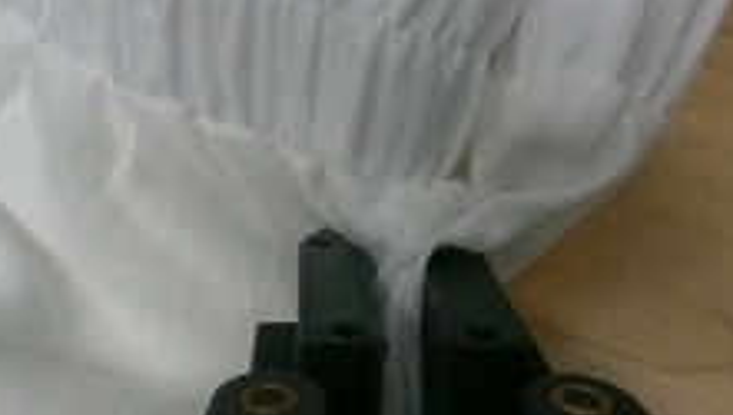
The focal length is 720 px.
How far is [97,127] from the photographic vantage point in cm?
10.2

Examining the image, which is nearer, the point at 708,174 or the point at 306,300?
the point at 306,300

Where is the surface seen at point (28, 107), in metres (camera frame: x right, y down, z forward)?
(-0.051, -0.015, 0.105)

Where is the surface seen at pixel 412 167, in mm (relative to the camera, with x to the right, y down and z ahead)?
(6, -5, 97)

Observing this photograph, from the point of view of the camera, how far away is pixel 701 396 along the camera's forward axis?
0.109 meters

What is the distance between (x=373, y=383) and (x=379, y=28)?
0.045m

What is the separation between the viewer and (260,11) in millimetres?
96

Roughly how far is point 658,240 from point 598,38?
47 mm

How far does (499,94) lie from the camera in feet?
0.305

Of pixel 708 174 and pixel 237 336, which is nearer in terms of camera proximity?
pixel 237 336

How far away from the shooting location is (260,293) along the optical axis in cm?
9.2

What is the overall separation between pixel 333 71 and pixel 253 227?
23 mm

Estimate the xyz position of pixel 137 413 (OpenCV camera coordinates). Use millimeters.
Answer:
(-29, 26, 87)

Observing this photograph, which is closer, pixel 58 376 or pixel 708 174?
pixel 58 376

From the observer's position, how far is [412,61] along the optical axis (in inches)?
3.66

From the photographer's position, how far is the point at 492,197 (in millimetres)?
94

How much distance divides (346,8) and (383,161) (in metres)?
0.020

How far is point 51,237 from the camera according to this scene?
97 mm

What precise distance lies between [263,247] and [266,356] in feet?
0.065

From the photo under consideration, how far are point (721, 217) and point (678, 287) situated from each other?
0.051ft

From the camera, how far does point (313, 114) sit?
98 mm
